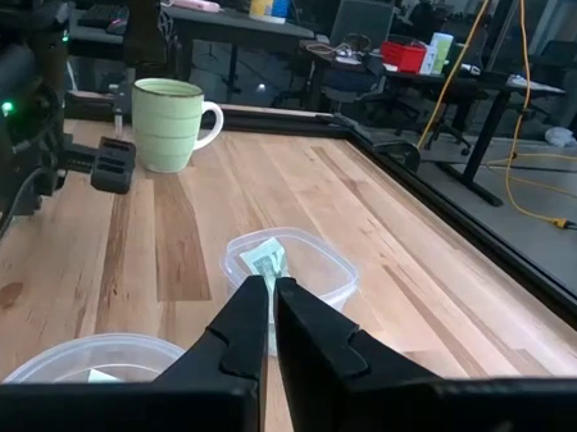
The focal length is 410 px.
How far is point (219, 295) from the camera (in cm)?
34.1
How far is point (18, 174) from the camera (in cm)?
26.8
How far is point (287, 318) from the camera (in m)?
0.084
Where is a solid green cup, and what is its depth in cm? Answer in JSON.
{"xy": [169, 105], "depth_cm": 48.6}
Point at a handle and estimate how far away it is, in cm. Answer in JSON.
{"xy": [209, 107], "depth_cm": 54.3}
